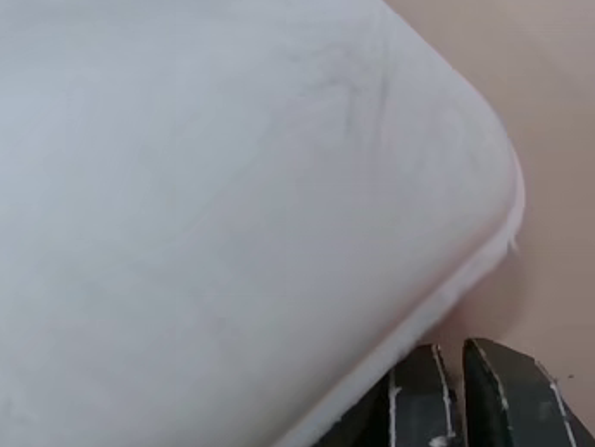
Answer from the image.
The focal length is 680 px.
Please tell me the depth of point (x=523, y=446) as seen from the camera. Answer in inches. 2.5 in
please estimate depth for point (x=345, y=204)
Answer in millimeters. 79 mm
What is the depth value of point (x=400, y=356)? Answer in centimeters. 7.6 cm
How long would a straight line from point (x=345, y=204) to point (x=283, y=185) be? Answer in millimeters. 7 mm
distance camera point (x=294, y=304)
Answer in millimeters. 71 mm
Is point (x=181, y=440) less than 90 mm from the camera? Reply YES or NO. YES
